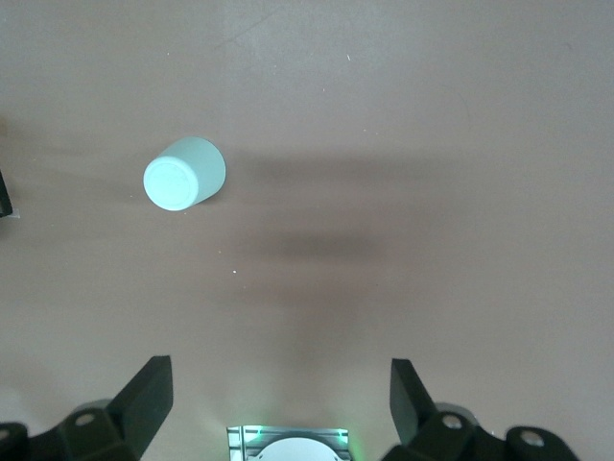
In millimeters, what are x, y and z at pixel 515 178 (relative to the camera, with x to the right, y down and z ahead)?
(251, -65, 448)

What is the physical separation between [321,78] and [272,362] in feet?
1.308

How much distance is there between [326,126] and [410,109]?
0.097 m

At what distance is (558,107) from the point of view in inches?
16.45

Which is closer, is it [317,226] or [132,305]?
[317,226]

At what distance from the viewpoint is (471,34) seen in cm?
39.3

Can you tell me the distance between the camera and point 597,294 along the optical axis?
504 millimetres

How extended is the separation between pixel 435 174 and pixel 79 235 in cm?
46.3

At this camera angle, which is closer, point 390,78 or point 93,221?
point 390,78

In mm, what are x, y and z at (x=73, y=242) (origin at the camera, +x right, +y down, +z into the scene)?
(-314, 14, 489)

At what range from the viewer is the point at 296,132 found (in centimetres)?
43.3

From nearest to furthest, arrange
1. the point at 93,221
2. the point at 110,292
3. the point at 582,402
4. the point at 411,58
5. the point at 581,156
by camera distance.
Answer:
the point at 411,58 → the point at 581,156 → the point at 93,221 → the point at 110,292 → the point at 582,402

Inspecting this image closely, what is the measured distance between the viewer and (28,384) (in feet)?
1.901

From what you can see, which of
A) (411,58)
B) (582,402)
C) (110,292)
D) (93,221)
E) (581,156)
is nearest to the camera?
(411,58)

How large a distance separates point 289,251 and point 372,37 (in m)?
0.268

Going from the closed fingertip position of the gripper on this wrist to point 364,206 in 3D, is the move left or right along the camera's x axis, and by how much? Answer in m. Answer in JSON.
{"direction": "right", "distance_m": 0.079}

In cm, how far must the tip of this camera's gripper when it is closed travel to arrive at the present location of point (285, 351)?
40.1

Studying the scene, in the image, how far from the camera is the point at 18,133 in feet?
1.440

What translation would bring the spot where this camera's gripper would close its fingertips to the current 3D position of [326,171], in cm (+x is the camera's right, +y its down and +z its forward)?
(3.2, -13.3, 28.6)

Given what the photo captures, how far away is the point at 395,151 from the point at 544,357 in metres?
0.387

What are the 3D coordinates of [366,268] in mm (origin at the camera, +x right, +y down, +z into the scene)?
(77, 48, 495)

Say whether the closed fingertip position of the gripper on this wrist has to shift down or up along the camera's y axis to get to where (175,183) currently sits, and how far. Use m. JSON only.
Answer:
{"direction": "up", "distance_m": 0.108}

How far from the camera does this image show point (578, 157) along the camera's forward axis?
1.437 feet

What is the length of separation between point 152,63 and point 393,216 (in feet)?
1.091

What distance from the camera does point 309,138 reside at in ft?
1.430

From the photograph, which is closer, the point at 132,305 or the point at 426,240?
the point at 426,240

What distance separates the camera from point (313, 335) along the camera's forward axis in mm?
535
